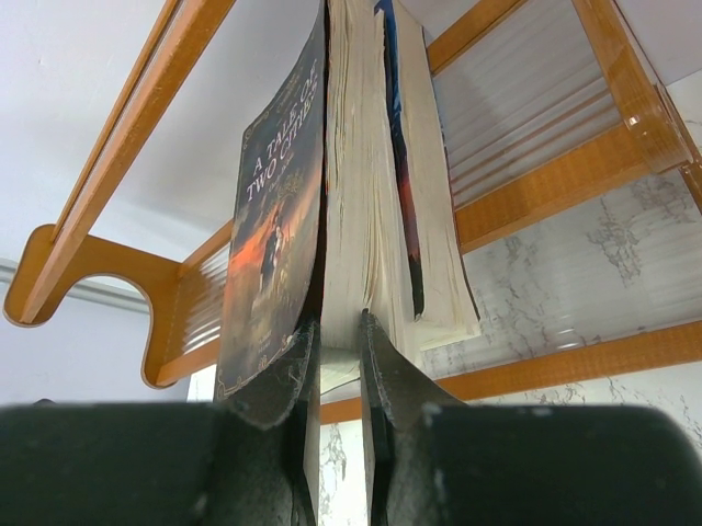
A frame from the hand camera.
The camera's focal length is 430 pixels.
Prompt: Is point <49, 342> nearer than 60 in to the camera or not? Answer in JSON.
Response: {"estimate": true}

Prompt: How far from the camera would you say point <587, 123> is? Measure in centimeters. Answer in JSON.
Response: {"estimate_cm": 16.9}

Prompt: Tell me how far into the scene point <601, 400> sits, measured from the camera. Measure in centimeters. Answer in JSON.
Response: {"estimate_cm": 27.7}

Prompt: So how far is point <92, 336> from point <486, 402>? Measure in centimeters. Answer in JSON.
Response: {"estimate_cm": 70.1}

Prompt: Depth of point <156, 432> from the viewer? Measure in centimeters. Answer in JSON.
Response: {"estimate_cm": 3.3}

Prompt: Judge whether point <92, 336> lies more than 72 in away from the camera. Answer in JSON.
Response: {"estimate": false}

